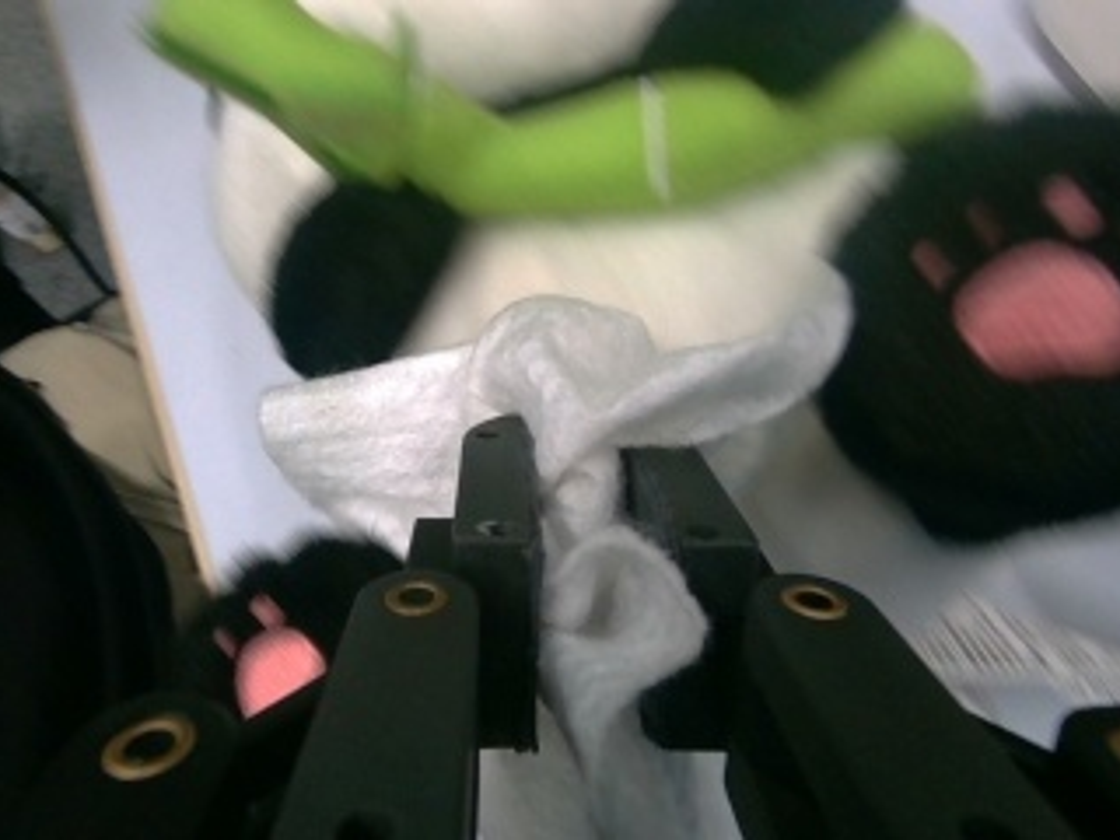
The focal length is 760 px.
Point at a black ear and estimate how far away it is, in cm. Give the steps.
Location: (372, 239)
Edge pixels: (299, 372), (402, 189)
Size in the image = √((402 - 299)² + (372 - 189)²) = 210 px
Physical size ≈ 3.5 cm
Distance from the camera = focal length · physical size / size in the image = 760 · 3.5 / 210 = 12.7 cm
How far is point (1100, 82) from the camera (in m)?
0.20
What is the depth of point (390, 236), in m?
0.13
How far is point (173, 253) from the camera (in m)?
0.27
